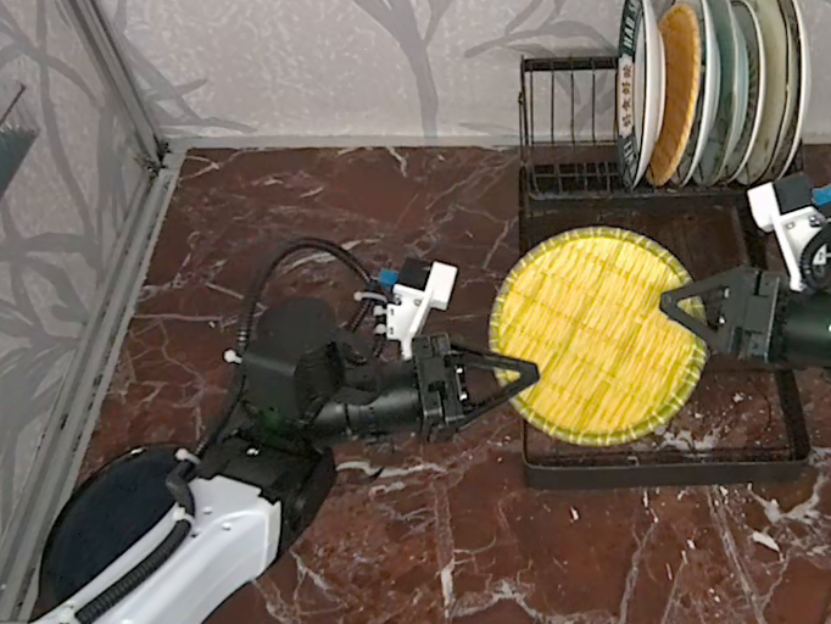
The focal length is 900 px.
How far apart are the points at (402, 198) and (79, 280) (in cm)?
41.1
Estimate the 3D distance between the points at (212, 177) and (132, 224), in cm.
12.9
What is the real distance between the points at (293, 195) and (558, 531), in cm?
57.3
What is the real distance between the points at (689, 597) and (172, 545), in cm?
51.4
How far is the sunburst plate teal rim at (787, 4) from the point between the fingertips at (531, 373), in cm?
40.3
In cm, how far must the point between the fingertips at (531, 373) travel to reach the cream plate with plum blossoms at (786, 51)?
35.9
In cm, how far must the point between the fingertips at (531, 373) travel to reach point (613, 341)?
7.3
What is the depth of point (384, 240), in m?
1.146
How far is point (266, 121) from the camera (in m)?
1.267
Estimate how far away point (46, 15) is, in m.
1.043
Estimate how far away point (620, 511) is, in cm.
91.6
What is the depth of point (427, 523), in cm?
90.9
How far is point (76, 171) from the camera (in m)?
1.112
